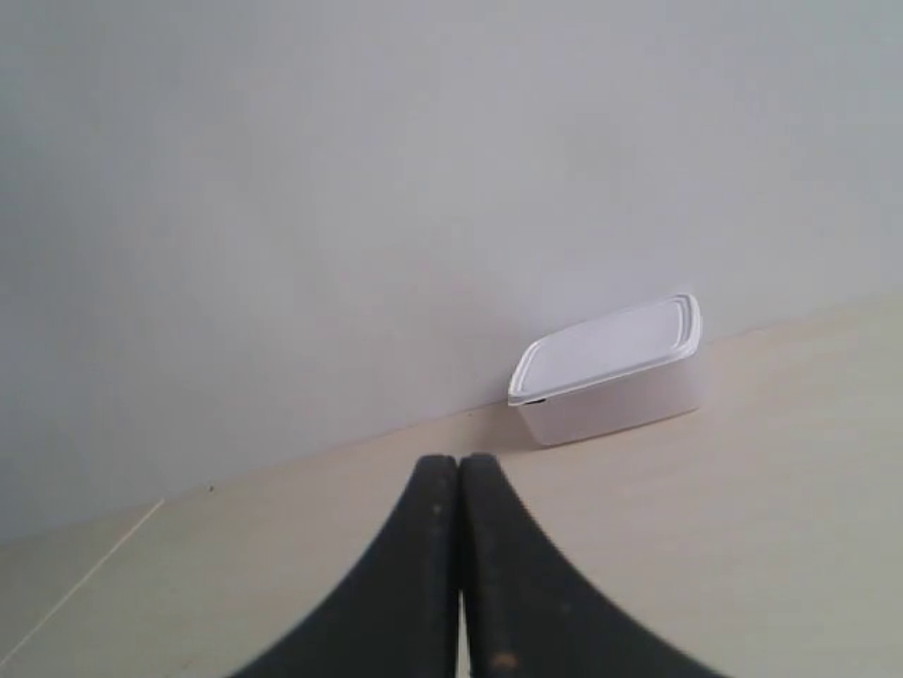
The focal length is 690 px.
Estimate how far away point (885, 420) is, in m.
0.481
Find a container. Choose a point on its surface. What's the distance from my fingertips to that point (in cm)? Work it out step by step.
Where the fingertips would meet: pixel (458, 508), depth: about 12.0 cm
Container: pixel (613, 373), depth: about 60.1 cm
Ahead = object depth - fingertip depth = 60.1 - 12.0 = 48.1 cm
Right of the fingertips: about 14.0 cm
Down from the fingertips: about 1.9 cm
Distance = sqrt(ahead^2 + right^2 + down^2) = sqrt(48.1^2 + 14.0^2 + 1.9^2) = 50.1 cm
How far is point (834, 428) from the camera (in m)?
0.498
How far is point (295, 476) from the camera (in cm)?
87.8
